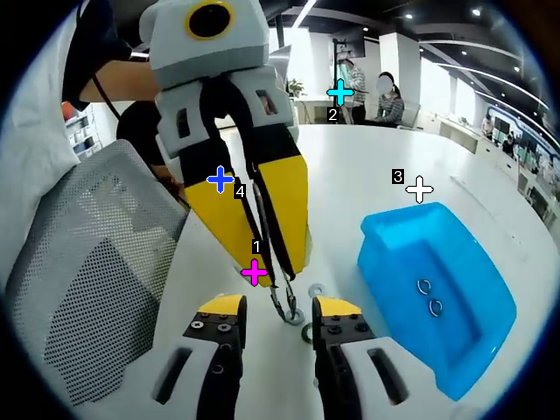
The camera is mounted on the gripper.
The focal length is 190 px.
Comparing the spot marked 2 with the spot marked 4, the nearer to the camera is the spot marked 4.
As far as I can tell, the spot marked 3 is 26.9 centimetres from the camera.
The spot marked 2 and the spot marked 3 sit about 190.4 centimetres from each other.
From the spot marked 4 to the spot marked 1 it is 3.8 centimetres.
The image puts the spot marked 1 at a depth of 6.5 centimetres.
